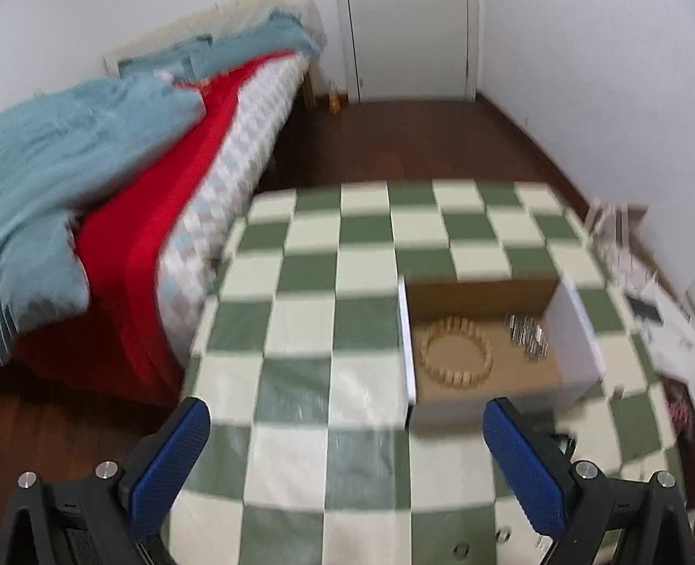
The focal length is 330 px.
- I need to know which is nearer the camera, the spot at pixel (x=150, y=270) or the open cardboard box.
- The open cardboard box
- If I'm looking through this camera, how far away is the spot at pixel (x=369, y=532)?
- 22.0 centimetres
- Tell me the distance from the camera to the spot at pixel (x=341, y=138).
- 172.2 centimetres
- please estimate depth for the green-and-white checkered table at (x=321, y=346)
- 35.2 centimetres
